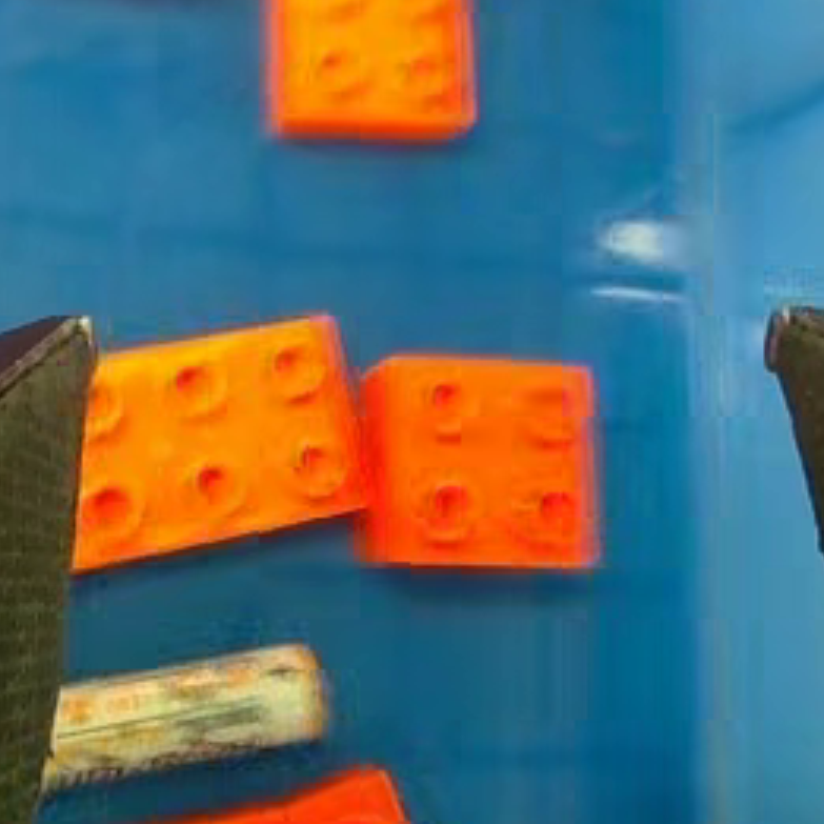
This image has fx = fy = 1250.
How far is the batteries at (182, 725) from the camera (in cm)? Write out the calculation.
True size ≈ 1.3 cm
Opposite edges: (171, 666), (190, 762)
Apparent size = sqrt((190 - 171)^2 + (762 - 666)^2) = 98 px
Distance from the camera = focal length * true size / apparent size = 1250 * 1.3 / 98 = 16.6 cm
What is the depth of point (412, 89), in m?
0.20
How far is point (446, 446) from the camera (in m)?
0.18
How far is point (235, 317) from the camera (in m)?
0.19
